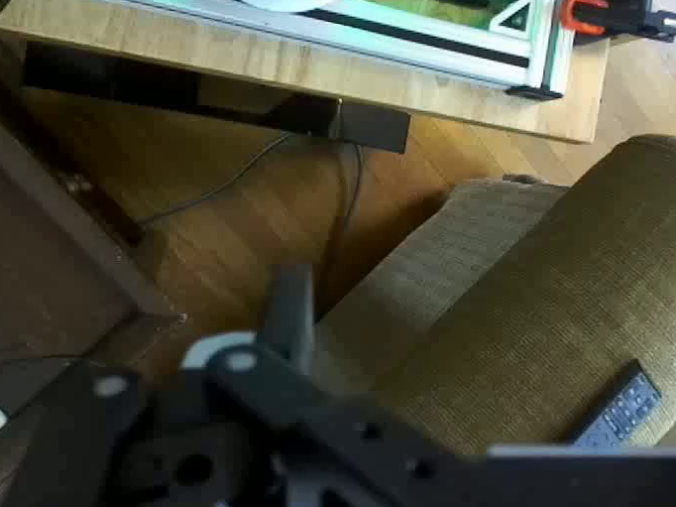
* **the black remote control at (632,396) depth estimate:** 0.672 metres
